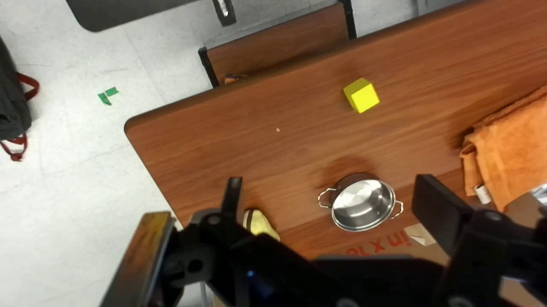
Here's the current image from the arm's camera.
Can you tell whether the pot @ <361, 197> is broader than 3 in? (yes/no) Yes
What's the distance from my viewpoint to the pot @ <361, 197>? 19.8 in
